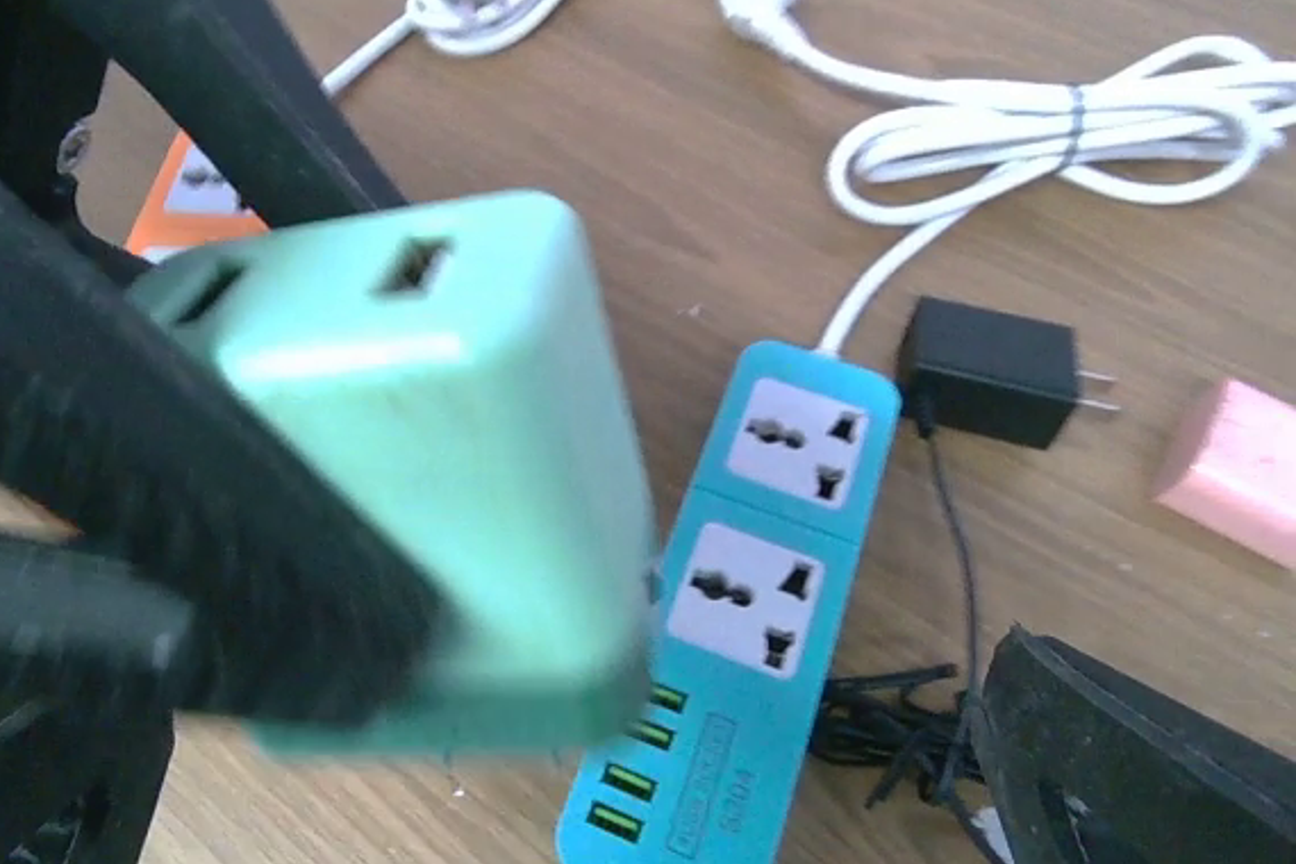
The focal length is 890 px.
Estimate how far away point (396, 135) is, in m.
0.37
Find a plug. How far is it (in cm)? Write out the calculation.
Pixel: (985, 371)
Edge pixels: (998, 440), (1018, 316)
Apparent span = √((1018 − 998)² + (440 − 316)²) = 126 px
True span ≈ 4.0 cm
Distance from the camera = focal length × true span / apparent span = 890 × 4.0 / 126 = 28.3 cm
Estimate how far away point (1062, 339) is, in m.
0.27
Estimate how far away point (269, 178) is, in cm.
8.5
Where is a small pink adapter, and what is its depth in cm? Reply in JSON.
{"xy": [1228, 478], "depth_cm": 24.9}
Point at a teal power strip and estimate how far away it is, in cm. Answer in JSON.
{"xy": [424, 346], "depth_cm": 5.7}
